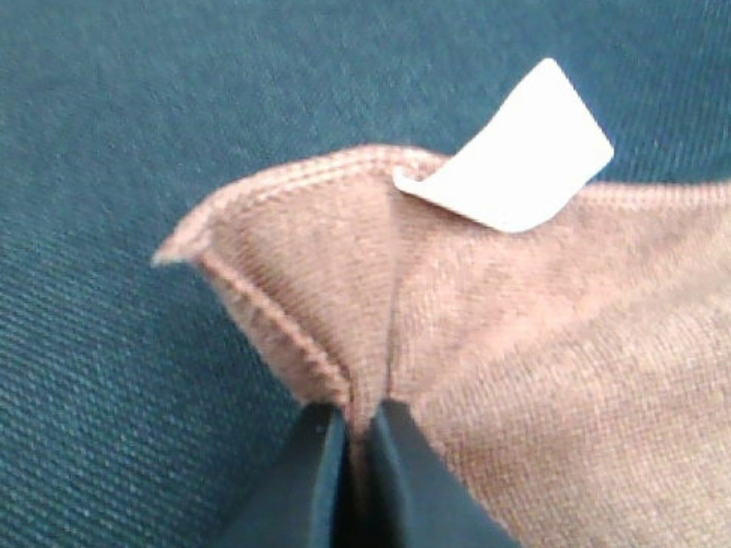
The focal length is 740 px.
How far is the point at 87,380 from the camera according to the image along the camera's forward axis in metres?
0.15

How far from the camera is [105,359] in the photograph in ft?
0.50

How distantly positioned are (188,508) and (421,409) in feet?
0.15

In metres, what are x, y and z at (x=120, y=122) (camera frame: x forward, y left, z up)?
(0.192, 0.064, 0.039)

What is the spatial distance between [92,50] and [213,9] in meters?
0.04

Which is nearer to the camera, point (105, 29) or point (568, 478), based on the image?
point (568, 478)

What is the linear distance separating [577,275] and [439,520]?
0.289 feet

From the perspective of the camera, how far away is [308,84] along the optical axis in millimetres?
198

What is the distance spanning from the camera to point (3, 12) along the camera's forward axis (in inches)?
8.59

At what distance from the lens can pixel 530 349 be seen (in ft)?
0.48

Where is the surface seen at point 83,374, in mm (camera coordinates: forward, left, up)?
(151, 58, -21)

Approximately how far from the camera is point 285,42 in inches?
8.20

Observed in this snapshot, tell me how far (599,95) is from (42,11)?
0.16m

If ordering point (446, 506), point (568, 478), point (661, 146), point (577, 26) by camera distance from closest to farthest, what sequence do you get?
point (446, 506)
point (568, 478)
point (661, 146)
point (577, 26)

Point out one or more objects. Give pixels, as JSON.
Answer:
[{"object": "white tag", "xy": [512, 152]}]

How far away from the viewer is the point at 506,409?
13.8cm

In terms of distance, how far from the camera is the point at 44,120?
7.58 inches

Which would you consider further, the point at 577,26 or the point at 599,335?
the point at 577,26
